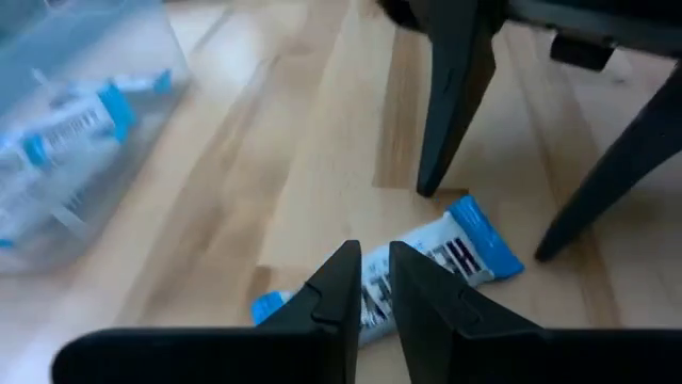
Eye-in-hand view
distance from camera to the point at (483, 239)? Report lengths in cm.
approx. 12.3 centimetres

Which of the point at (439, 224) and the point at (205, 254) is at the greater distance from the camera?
the point at (205, 254)

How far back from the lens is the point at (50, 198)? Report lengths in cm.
approx. 16.2 centimetres

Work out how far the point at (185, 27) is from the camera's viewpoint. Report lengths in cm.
approx. 32.5 centimetres

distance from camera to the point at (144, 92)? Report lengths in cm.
approx. 22.8 centimetres

